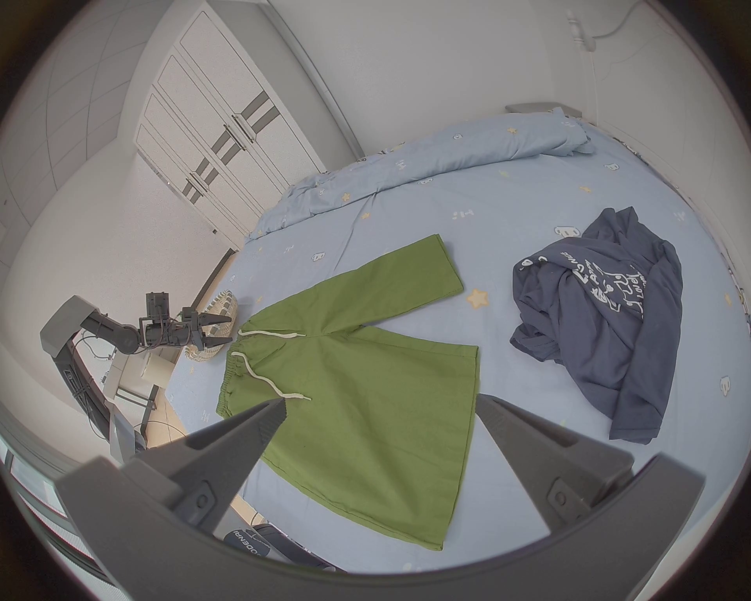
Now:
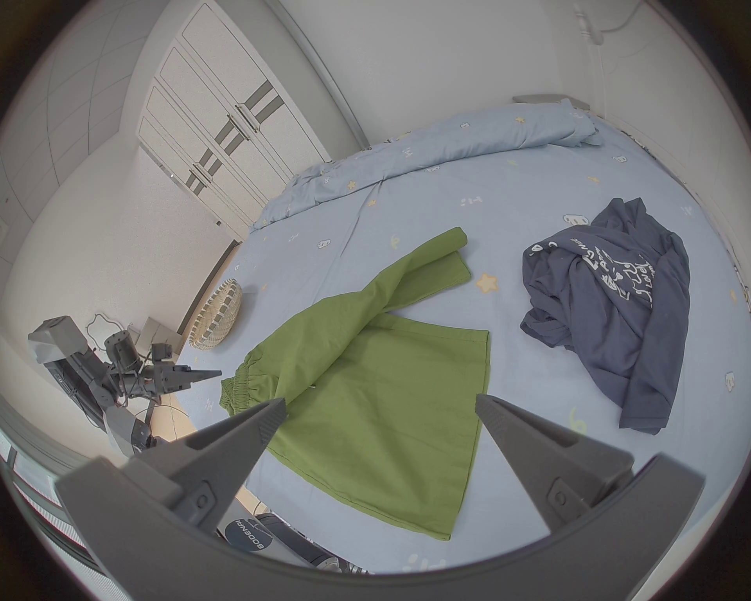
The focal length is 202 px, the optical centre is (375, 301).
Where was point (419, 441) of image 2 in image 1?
[411, 454]
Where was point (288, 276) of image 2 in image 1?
[283, 288]
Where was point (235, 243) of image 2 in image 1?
[231, 252]
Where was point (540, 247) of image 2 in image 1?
[530, 261]
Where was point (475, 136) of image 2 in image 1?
[467, 148]
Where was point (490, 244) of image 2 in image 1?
[481, 258]
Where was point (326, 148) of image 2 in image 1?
[321, 159]
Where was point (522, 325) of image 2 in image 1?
[512, 340]
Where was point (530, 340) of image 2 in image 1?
[520, 355]
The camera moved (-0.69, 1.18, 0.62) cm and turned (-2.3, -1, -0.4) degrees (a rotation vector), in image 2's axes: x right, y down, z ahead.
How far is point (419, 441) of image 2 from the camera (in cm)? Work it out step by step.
Match in image 1: (411, 454)
Lens distortion: too large to triangulate
Depth by eye ≈ 21.4 cm
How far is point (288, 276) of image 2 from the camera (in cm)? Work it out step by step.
Match in image 1: (283, 288)
Lens distortion: small
Corrected for the turn = (283, 288) rotated by (2.3, 1, 0.4) degrees = (287, 279)
Parallax in y = 279 − 276 = 3 px, too small to triangulate
Depth by eye ≈ 56.9 cm
